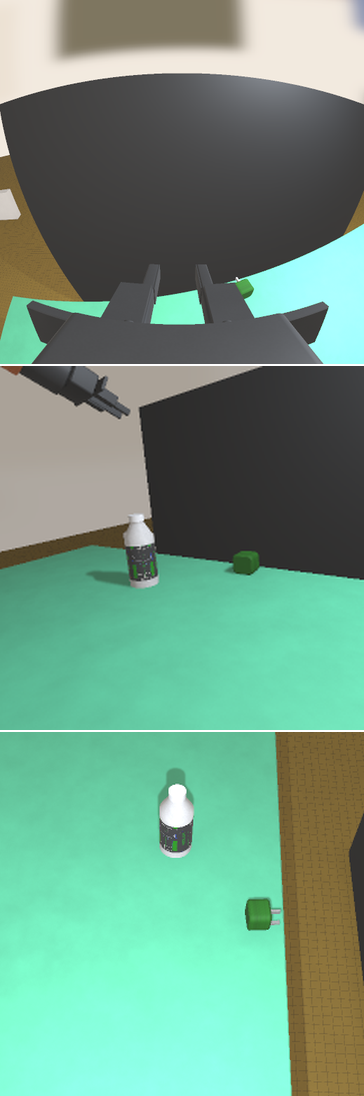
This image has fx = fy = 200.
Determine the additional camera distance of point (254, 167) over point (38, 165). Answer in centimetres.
18.1 cm.
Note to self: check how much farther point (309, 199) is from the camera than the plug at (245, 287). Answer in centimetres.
47.2 cm behind.
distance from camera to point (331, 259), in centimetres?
47.5 cm from the camera.
